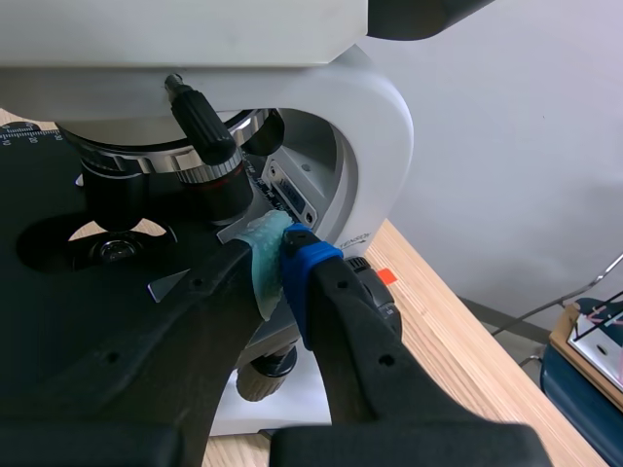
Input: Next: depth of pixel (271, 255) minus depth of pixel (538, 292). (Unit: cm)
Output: -124 cm.
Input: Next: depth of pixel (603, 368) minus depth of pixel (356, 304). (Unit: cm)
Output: 81 cm.
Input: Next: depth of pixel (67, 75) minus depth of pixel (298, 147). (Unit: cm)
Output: -13 cm.
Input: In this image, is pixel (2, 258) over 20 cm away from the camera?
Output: No.
